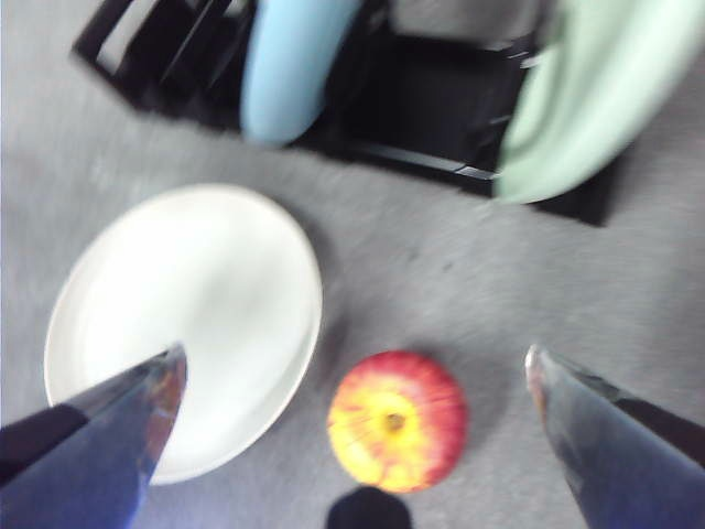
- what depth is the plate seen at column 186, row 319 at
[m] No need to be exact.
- 0.35m.
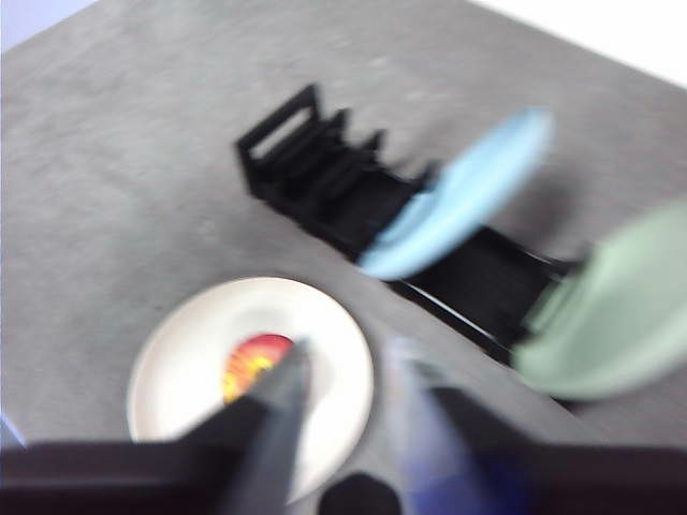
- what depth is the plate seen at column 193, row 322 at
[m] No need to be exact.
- 0.45m.
